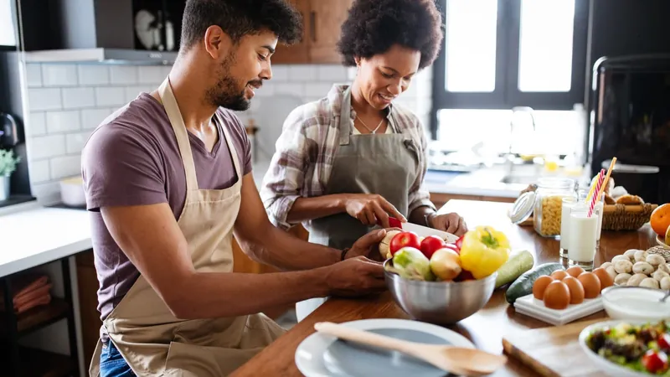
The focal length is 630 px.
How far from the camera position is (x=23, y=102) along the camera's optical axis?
2.83 meters

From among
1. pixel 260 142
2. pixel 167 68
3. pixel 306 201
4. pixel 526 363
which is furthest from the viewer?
pixel 260 142

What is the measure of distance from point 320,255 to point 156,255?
57 cm

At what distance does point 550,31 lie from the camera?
395 centimetres

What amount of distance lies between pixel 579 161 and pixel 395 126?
203cm

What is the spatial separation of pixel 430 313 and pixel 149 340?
2.36 feet

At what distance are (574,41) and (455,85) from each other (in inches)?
31.5

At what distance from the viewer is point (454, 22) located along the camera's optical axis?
4211 mm

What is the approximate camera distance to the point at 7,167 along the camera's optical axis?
2807 millimetres

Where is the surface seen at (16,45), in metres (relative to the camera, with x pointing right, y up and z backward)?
(-1.40, 0.63, -2.79)

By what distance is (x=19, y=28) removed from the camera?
2.79 meters

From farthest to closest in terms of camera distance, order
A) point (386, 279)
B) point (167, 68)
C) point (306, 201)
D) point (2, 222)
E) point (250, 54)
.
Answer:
1. point (167, 68)
2. point (2, 222)
3. point (306, 201)
4. point (250, 54)
5. point (386, 279)

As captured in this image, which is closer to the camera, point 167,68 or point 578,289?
point 578,289

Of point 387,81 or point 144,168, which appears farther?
point 387,81

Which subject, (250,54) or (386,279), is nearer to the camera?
(386,279)

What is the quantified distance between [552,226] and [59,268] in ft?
5.86

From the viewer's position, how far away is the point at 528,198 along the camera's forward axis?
2.02 meters

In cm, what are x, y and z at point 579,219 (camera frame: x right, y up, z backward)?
(64, -8, -165)

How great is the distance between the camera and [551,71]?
4008 mm

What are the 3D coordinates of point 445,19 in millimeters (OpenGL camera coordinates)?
(735, 1126, -4219)

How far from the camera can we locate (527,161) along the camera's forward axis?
3.93m

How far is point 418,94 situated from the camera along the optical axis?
4.05 m

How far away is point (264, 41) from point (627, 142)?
219cm
